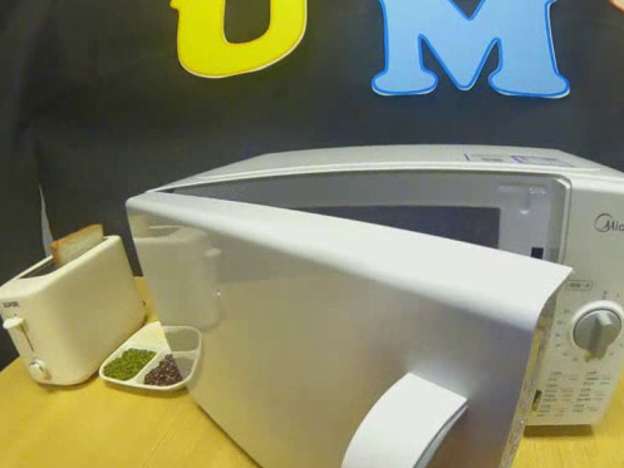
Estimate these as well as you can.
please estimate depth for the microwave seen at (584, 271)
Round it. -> about 22 cm
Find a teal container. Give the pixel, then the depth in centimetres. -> not in frame
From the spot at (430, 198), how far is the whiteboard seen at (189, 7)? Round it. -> not in the image
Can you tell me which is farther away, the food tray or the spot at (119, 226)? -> the spot at (119, 226)
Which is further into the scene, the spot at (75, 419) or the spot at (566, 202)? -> the spot at (75, 419)
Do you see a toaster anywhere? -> yes
